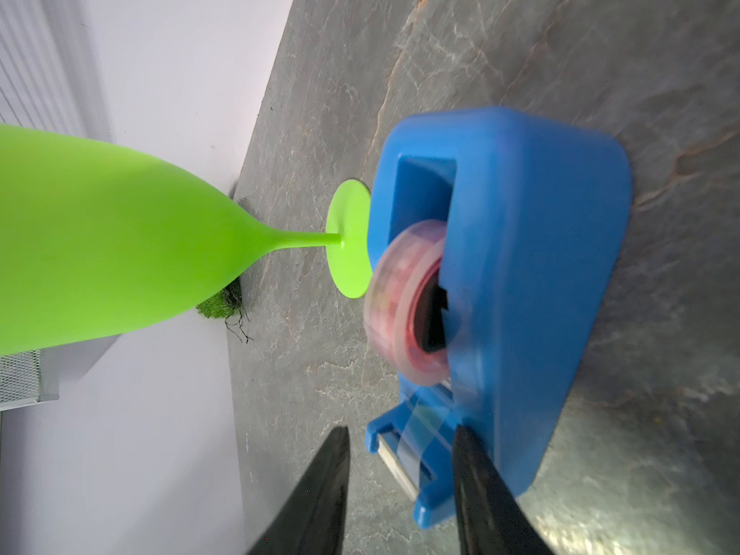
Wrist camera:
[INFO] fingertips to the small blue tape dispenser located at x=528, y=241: 27 millimetres right, 64 millimetres up, 1 millimetre back
